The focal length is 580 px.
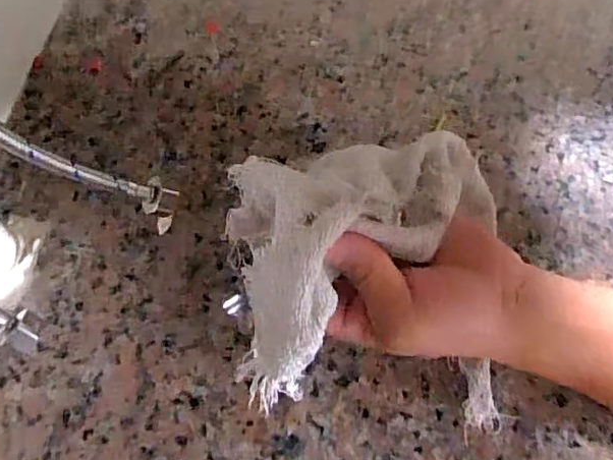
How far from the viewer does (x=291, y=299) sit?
0.917 ft

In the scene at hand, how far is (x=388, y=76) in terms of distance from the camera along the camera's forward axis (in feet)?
1.629

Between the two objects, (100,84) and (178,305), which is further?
(100,84)

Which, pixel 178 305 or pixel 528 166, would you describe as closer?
pixel 178 305

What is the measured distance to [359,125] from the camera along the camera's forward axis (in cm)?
47.0

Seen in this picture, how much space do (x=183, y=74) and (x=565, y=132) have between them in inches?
12.57

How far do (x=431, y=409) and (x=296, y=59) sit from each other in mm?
312

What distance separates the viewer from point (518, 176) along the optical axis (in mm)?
438

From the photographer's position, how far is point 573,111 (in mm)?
471

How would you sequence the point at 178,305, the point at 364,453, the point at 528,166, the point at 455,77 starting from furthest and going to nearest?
1. the point at 455,77
2. the point at 528,166
3. the point at 178,305
4. the point at 364,453

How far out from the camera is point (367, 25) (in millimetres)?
527

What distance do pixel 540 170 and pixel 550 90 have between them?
3.43 inches

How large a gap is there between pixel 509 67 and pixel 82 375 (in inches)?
16.23

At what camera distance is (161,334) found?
380 millimetres

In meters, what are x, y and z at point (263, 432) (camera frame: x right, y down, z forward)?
(-0.026, 0.119, 0.345)

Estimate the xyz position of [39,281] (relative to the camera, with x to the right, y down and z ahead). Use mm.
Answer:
(-184, 35, 400)

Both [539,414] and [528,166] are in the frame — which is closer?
[539,414]

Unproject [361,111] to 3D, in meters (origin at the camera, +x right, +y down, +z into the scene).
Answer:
(0.046, -0.098, 0.478)

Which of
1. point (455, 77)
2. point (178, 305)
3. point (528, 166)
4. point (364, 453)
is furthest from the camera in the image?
point (455, 77)

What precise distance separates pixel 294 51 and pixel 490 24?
0.182 meters

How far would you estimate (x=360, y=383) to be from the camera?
360 mm

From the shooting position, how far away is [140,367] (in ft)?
1.206

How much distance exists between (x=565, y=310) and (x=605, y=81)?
0.262m
